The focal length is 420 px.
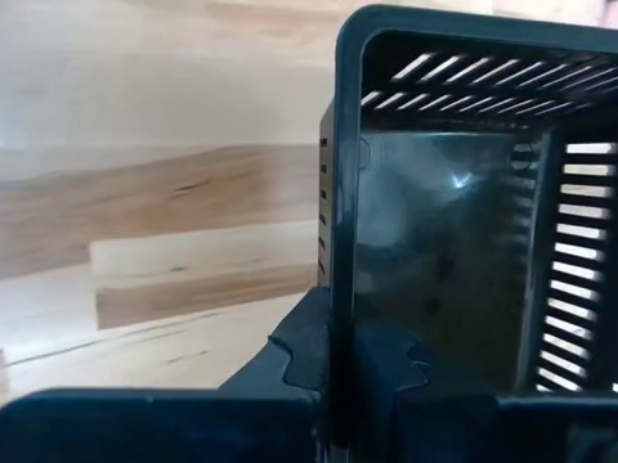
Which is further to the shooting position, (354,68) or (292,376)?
(354,68)

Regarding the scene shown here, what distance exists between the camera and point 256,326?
0.248 meters

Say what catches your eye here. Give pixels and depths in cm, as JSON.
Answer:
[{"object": "black basket", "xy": [339, 309], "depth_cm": 8.9}]

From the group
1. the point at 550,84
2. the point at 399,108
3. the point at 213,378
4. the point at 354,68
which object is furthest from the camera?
the point at 213,378

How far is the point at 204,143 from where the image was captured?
219 millimetres

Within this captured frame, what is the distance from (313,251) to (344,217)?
0.172 m

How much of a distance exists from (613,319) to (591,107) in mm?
93

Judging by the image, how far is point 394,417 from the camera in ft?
0.202

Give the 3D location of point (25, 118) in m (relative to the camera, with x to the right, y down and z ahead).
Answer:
(-0.126, -0.050, 0.181)

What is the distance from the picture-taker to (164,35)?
0.202 metres

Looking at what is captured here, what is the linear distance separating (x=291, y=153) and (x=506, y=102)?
0.397 feet

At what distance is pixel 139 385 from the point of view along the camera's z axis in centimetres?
22.2

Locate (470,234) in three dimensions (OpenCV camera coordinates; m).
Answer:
(0.076, 0.002, 0.197)

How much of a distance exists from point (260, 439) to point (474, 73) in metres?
0.119

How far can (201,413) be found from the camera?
34 mm

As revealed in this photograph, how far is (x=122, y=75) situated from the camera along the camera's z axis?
196 millimetres

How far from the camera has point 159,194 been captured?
0.212 metres

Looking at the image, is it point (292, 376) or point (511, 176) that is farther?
point (511, 176)
